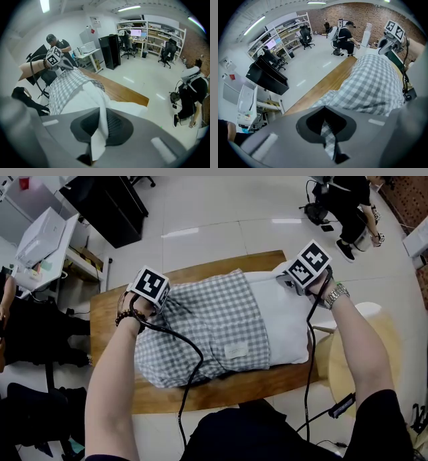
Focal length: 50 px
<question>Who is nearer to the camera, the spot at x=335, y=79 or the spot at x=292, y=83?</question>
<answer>Should be the spot at x=335, y=79.</answer>
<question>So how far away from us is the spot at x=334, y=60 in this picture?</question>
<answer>Close to 148 centimetres.</answer>
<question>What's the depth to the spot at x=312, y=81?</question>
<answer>About 121 centimetres.</answer>
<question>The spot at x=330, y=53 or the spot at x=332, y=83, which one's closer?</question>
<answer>The spot at x=332, y=83 is in front.</answer>
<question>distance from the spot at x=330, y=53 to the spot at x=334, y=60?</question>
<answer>About 40 centimetres apart.</answer>
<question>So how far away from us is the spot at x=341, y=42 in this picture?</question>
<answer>Estimated at 112 centimetres.</answer>
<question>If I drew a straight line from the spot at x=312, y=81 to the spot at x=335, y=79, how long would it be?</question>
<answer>Estimated: 93 centimetres.</answer>
